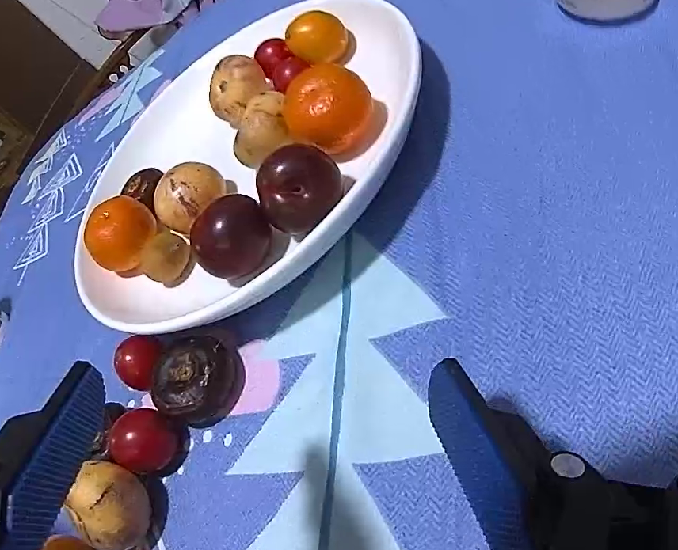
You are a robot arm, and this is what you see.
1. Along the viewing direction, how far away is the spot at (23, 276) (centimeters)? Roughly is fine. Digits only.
44
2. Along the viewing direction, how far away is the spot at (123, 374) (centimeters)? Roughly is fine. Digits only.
23
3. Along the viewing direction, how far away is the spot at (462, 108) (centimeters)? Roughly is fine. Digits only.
23
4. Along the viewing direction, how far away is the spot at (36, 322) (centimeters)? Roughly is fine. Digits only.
37
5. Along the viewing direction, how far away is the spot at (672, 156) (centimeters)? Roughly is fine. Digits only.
16
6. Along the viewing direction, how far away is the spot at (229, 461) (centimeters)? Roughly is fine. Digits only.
20
